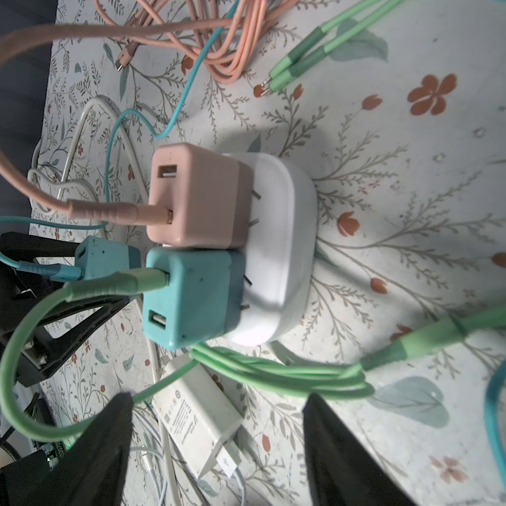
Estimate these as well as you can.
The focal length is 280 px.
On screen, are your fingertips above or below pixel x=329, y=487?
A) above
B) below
A)
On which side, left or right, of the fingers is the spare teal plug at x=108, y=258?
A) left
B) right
A)
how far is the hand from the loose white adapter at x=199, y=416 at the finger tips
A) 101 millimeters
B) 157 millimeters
A)
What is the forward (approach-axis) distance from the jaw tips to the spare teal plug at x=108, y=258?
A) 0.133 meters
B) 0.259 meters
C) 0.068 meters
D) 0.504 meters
A)
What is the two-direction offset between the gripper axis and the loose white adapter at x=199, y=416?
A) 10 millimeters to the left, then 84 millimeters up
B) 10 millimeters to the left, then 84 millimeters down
B)
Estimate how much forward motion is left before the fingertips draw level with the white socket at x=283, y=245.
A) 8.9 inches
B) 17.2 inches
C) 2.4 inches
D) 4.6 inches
C)
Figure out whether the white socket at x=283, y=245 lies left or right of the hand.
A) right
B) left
A)
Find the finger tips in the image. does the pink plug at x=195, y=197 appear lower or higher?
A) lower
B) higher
B)
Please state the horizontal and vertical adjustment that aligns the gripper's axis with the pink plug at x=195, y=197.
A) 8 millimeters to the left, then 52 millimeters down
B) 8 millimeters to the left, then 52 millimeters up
B)
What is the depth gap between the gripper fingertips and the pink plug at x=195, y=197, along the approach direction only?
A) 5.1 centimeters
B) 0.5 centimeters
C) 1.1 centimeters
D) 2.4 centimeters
A)
